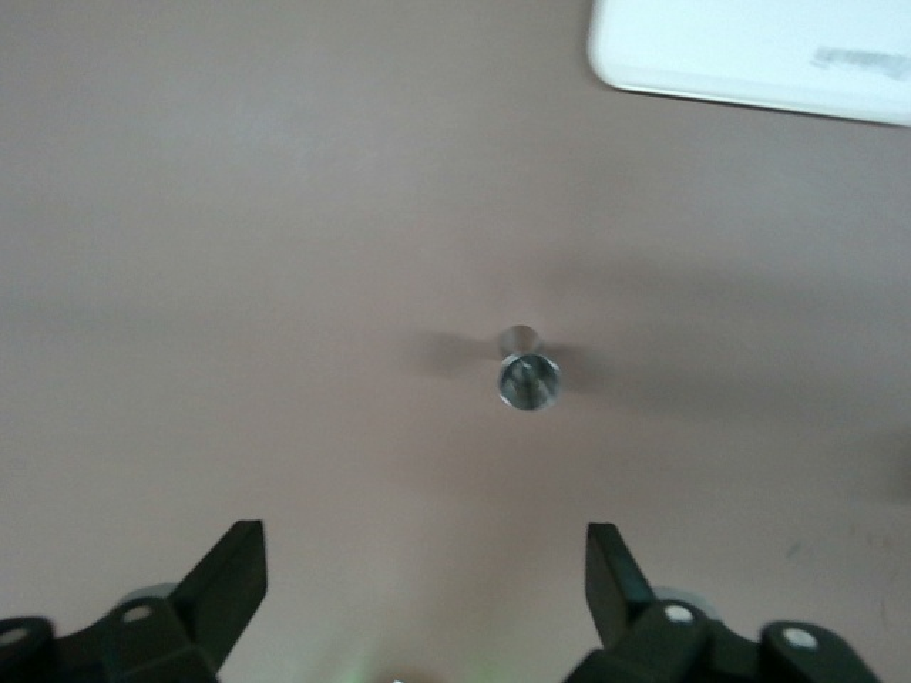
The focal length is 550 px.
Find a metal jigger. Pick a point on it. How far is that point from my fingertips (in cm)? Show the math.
Where the fingertips would meet: pixel (425, 556), depth ~ 16.4 cm
Metal jigger: pixel (530, 376), depth ~ 42.7 cm
Forward = object depth - fingertip depth = 42.7 - 16.4 = 26.3 cm
Right of the fingertips ~ 6.5 cm
Down from the fingertips ~ -4.0 cm
Straight-line distance = sqrt(forward**2 + right**2 + down**2) = sqrt(26.3**2 + 6.5**2 + (-4.0)**2) = 27.4 cm
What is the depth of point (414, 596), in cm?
61.6
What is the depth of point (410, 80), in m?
0.48
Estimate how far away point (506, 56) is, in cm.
47.0
